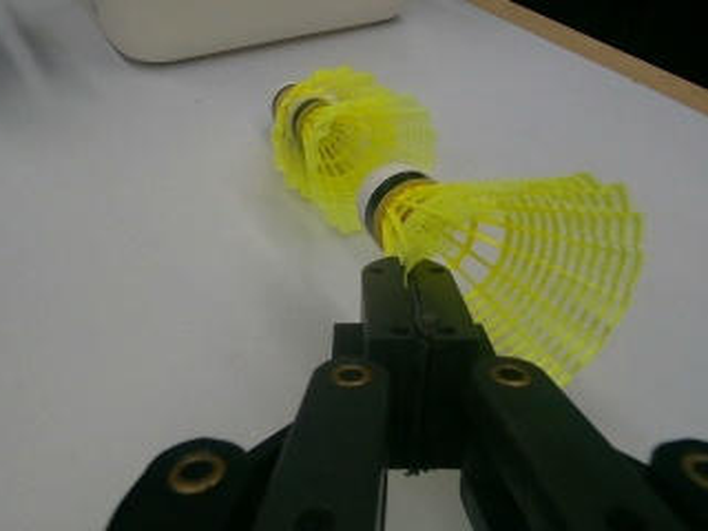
Question: Need to know the nearer one: the point at (113, 180) or the point at (96, 91). Tell me briefly.
Answer: The point at (113, 180) is the nearer one.

Question: What distance separates the point at (82, 346) from the camera? In centimeters, please. Tell me briefly.
Answer: Looks like 17.8 cm.

Question: Q: distance between the point at (675, 454) and the point at (129, 284)? In centimeters, please. Tell me briefly.
Answer: Close to 19.4 cm.

Question: How long would a straight line from the point at (82, 346) to the point at (217, 388) be? In centimeters, please. Tell me briefly.
Answer: About 5.4 cm.

Question: Looking at this photo, would you say the point at (675, 454) is nearer to the camera than the point at (129, 284)?
Answer: Yes.

Question: How much more distant from the viewpoint is the point at (217, 388) than the point at (306, 430)? In centimeters, please. Tell me briefly.
Answer: Close to 10.9 cm.

